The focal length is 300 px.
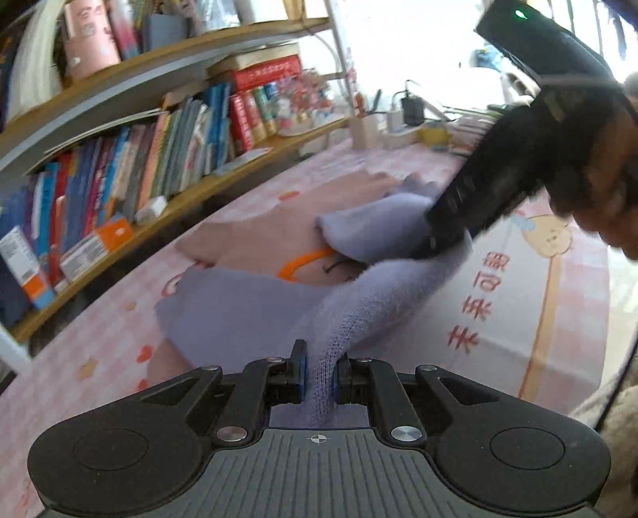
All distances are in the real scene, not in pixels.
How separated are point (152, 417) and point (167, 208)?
0.511 metres

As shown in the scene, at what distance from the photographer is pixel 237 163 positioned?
0.564 m

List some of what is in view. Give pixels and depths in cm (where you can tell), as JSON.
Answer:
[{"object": "window", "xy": [431, 48]}, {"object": "bookshelf", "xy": [168, 100], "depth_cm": 44.7}]

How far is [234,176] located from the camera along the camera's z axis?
536 mm

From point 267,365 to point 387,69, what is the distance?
56.23 inches

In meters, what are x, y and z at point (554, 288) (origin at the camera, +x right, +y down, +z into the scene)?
(0.240, 0.013, 0.236)

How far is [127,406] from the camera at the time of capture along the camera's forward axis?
0.203ft

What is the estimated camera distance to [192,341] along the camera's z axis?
0.275 metres

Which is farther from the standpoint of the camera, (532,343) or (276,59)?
(276,59)

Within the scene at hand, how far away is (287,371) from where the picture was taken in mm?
99

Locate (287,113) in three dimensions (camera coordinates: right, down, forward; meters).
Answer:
(-0.072, -0.359, 0.592)

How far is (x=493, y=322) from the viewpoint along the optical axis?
23.0 cm

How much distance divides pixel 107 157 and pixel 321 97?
19.85 inches

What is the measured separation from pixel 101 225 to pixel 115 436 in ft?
1.703

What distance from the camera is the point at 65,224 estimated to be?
1.209ft

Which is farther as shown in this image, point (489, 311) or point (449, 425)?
point (489, 311)

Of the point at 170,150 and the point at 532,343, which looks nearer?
the point at 532,343

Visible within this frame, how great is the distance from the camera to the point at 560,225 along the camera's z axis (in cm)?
30.1
